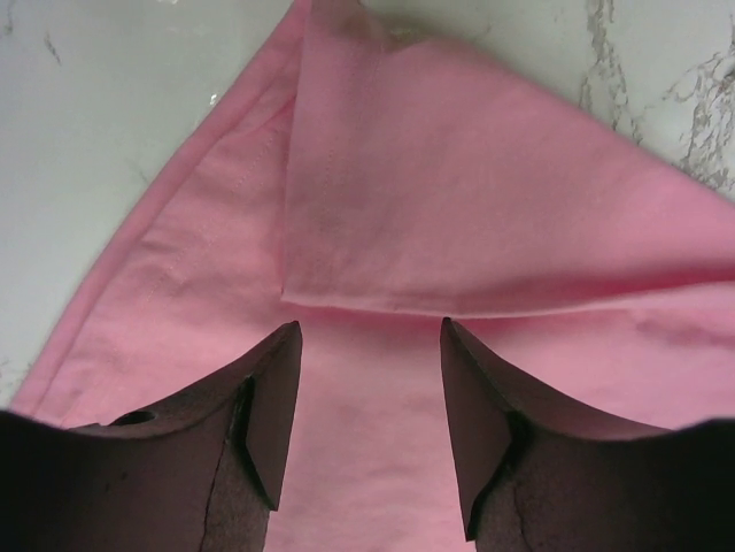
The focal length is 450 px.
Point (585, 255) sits 0.202 m from the camera.
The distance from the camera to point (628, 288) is 0.211 m.
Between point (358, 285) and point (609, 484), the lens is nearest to point (609, 484).
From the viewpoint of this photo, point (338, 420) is 0.217 m away.
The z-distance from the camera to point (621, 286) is 0.210 m.
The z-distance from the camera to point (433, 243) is 0.190 m.
